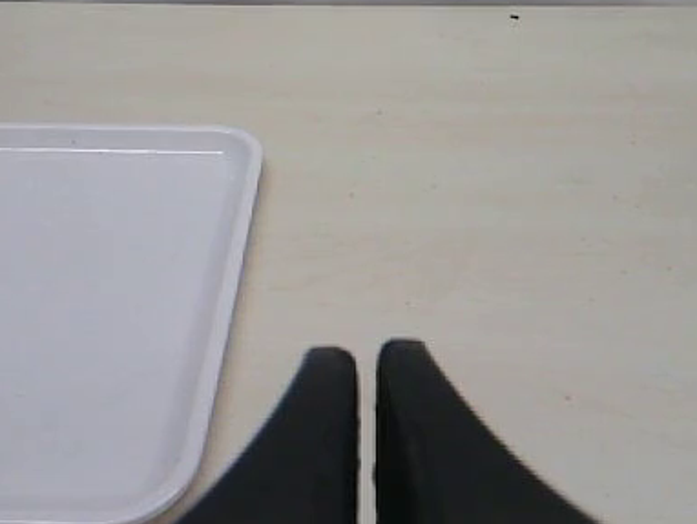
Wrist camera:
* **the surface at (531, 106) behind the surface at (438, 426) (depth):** 46.6 cm
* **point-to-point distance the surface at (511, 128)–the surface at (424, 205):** 9.8 cm
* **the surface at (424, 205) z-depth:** 47.8 cm
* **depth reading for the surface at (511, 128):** 53.9 cm
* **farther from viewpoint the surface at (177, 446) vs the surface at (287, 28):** the surface at (287, 28)
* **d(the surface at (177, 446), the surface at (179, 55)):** 34.2 cm
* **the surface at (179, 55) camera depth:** 61.7 cm
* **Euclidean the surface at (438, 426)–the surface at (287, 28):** 59.0 cm
